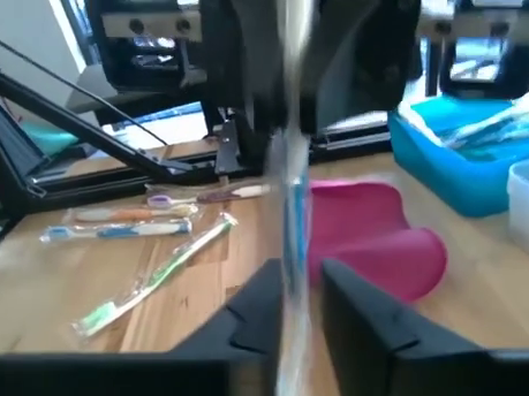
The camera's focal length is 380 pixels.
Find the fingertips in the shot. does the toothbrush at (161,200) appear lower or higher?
Higher.
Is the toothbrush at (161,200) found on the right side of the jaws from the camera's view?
No.
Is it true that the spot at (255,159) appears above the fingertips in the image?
Yes.
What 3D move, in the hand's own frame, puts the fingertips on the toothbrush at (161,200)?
Left by 153 mm, down by 110 mm, forward by 366 mm.
